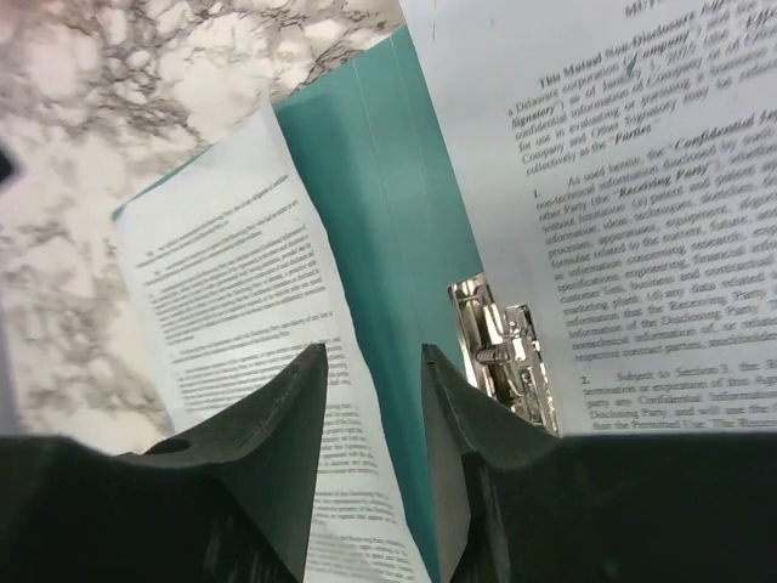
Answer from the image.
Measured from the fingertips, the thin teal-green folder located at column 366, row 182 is 9.6 cm away.
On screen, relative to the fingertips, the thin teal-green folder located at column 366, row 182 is higher.
